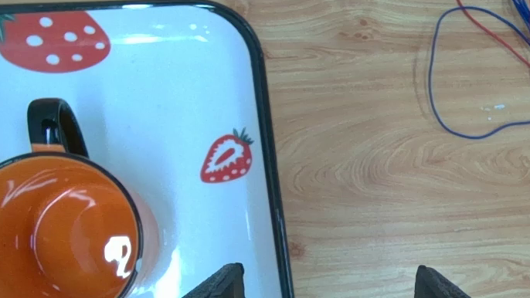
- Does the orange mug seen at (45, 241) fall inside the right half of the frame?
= no
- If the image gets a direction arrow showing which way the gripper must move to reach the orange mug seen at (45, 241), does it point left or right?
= left
